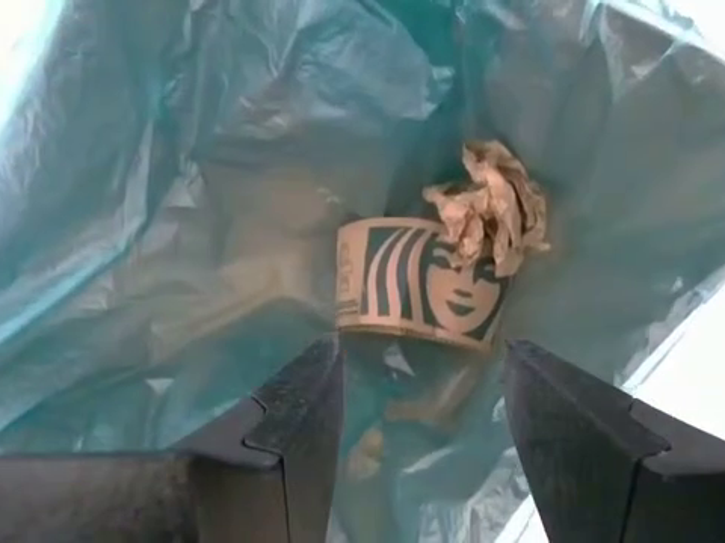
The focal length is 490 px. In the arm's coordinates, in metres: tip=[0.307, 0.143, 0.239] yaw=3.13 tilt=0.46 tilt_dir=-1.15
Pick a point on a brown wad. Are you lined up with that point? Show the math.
Brown wad: pixel (488, 204)
Spot straight below the gripper: (466, 332)
Error right in the image ≈ 0.012 m
Error up in the image ≈ 0.061 m
Image right, in the arm's axes = (cos(yaw), sin(yaw)) = (cos(3.13), sin(3.13)) = (-1.000, 0.012)
Image up, in the arm's axes = (-sin(yaw), cos(yaw)) = (-0.012, -1.000)
Move = error right × image right + error up × image up = 0.012 × (-1.000, 0.012) + 0.061 × (-0.012, -1.000) = (-0.013, -0.061) m
New position = tip + move = (0.307, 0.143) + (-0.013, -0.061) = (0.294, 0.082) m
Distance to move = √((-0.013)² + (-0.061)²) = 0.062 m
Lined up (within 0.02 m)? 0.062 ≥ 0.02, so no
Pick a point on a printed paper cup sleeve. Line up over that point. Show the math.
Printed paper cup sleeve: pixel (420, 287)
Spot straight below the gripper: (466, 332)
Error right in the image ≈ -0.022 m
Error up in the image ≈ 0.023 m
Image right, in the arm's axes = (cos(yaw), sin(yaw)) = (cos(3.13), sin(3.13)) = (-1.000, 0.012)
Image up, in the arm's axes = (-sin(yaw), cos(yaw)) = (-0.012, -1.000)
Move = error right × image right + error up × image up = -0.022 × (-1.000, 0.012) + 0.023 × (-0.012, -1.000) = (0.022, -0.023) m
New position = tip + move = (0.307, 0.143) + (0.022, -0.023) = (0.329, 0.120) m
Distance to move = √(0.022² + (-0.023)²) = 0.032 m
Lined up already (within 0.02 m)? 0.032 ≥ 0.02, so no
